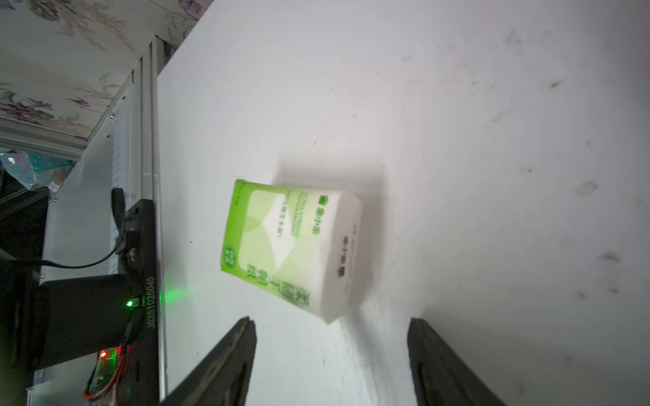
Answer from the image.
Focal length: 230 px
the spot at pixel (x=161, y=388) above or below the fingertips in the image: below
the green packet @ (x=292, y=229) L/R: left
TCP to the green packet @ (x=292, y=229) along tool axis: 2.8 cm
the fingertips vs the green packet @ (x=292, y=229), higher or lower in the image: lower
